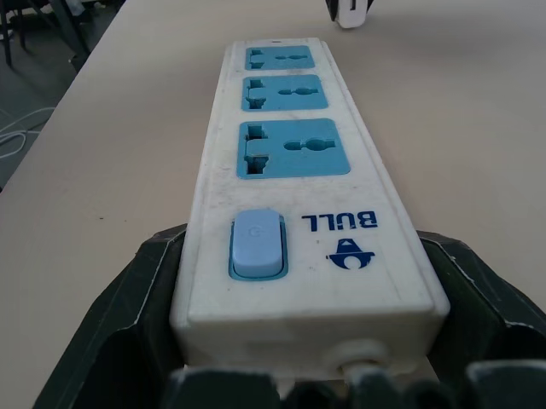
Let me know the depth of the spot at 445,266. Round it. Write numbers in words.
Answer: three inches
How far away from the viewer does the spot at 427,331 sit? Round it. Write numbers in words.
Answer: three inches
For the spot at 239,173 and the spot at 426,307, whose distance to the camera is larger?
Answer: the spot at 239,173
